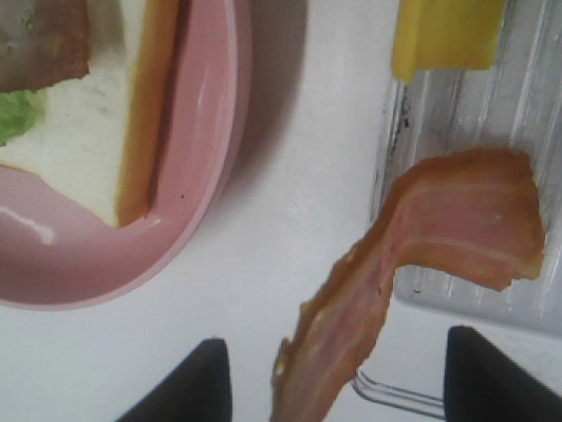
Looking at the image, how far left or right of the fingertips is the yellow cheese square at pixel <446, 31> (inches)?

Right 1.3 in

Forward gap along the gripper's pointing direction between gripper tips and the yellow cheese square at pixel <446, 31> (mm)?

~50 mm

